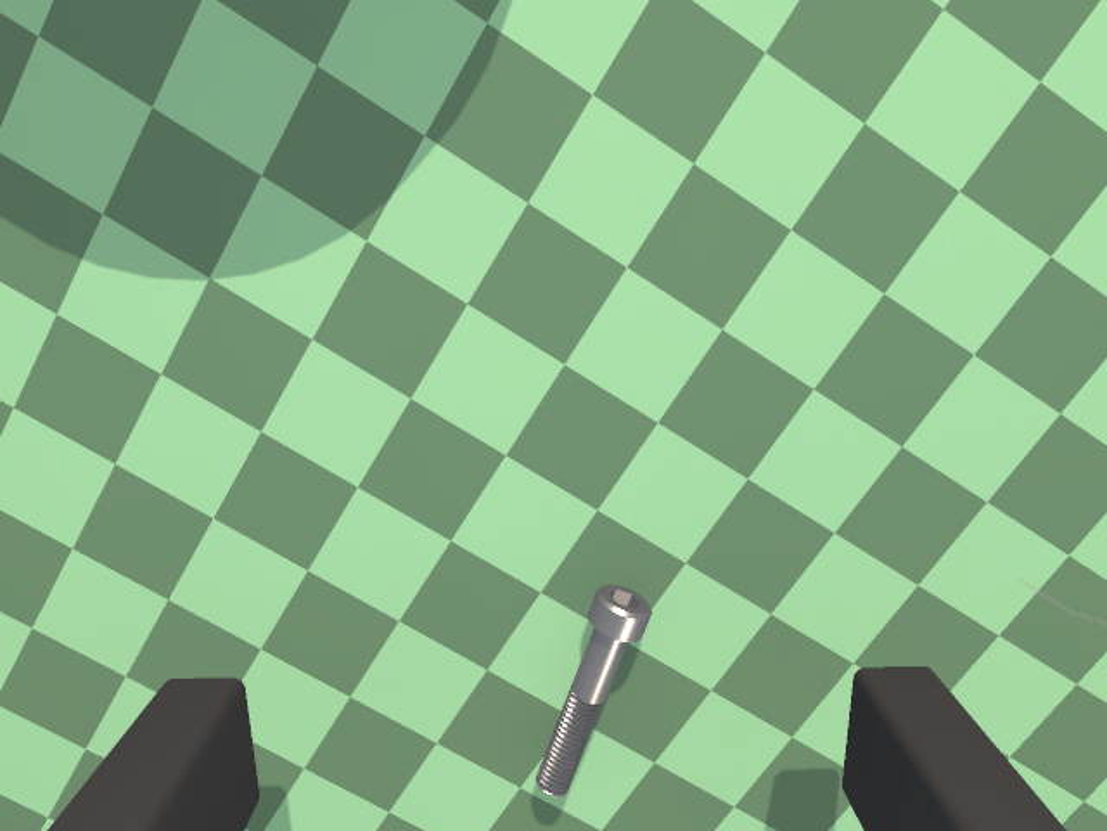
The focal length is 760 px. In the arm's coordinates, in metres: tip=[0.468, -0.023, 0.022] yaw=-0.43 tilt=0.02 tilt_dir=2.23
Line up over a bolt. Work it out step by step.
Bolt: at (592, 682)
Going straight down, the gripper lands at: (552, 657)
Gap right in the image ≈ 0.005 m
Gap up in the image ≈ 0.000 m
Image right, in the arm's axes = (cos(yaw), sin(yaw)) = (cos(-0.43), sin(-0.43)) = (0.909, -0.417)
Image up, in the arm's axes = (-sin(yaw), cos(yaw)) = (0.417, 0.909)
Move = gap right × image right + gap up × image up = 0.005 × (0.909, -0.417) + 0.000 × (0.417, 0.909) = (0.005, -0.002) m
Goal = tip + move = (0.468, -0.023) + (0.005, -0.002) = (0.473, -0.025) m
Distance to move = √(0.005² + (-0.002)²) = 0.005 m
Lined up before moving (within 0.02 m)? 0.005 < 0.02, so yes
